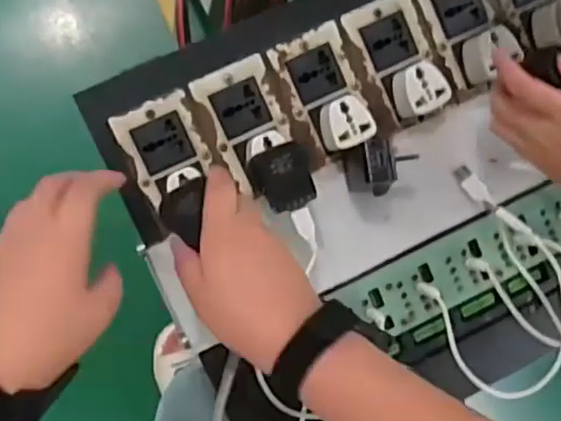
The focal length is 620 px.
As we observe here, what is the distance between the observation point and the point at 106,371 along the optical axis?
2.730 feet

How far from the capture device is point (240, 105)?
50.8 cm

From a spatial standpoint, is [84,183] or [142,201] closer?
[84,183]

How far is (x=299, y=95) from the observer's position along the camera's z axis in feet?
1.716

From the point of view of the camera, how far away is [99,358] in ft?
2.736

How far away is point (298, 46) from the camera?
0.521 meters

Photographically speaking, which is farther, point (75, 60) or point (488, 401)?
point (488, 401)

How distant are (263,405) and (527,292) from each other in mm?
264

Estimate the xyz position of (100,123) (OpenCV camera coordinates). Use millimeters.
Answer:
(-144, -69, 490)

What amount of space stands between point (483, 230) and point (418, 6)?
20.3cm

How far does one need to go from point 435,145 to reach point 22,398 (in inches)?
14.88

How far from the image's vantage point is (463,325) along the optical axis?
0.569 m

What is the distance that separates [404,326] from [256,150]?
0.207 m

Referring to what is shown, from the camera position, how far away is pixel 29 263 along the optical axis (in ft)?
1.158

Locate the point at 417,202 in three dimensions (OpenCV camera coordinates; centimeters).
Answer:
(11.6, -0.6, 53.4)

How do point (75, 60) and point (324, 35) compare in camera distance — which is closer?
point (324, 35)

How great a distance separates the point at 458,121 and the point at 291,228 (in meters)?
0.180

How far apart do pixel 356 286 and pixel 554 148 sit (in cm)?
18.9

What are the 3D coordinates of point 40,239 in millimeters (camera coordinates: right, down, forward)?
(-142, 17, 359)

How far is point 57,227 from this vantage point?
1.189ft

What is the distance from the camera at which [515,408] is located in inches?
58.74

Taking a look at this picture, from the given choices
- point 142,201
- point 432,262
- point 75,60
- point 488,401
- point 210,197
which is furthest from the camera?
point 488,401

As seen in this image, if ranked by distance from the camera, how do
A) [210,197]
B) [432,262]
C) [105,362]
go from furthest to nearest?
1. [105,362]
2. [432,262]
3. [210,197]
